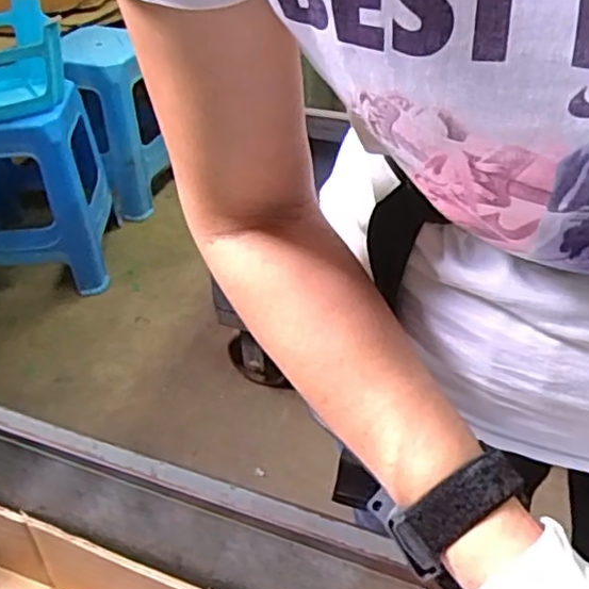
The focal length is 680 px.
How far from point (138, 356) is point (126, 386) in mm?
83

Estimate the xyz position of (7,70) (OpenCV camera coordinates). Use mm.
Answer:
(-644, -503, 1473)

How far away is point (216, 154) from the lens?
0.316 m

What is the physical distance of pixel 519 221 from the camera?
0.259 m

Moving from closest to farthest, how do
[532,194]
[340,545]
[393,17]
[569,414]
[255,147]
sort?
[393,17]
[532,194]
[255,147]
[569,414]
[340,545]

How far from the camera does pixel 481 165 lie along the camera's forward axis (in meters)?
0.242

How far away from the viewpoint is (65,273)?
1690mm

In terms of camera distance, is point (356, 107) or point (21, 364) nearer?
point (356, 107)

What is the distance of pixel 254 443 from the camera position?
136.5 centimetres

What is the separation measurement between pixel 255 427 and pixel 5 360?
0.582m

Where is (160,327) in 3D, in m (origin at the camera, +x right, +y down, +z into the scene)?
(-0.312, 0.073, 1.588)

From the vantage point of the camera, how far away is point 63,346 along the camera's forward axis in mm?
1551

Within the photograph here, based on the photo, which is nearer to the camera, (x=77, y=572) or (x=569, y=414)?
(x=569, y=414)

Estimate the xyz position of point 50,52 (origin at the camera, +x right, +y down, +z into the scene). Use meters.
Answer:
(-0.527, -0.522, 1.416)

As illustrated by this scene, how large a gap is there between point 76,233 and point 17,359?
0.311 metres

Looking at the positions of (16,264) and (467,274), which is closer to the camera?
(467,274)

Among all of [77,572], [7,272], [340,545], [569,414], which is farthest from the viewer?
[7,272]

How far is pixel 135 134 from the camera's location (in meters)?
1.808

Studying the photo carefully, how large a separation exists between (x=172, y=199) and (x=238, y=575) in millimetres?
1581

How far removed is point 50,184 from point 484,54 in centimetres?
145.9

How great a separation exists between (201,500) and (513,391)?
0.261 meters

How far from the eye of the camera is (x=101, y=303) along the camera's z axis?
5.476ft

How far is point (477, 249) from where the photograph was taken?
0.333 meters
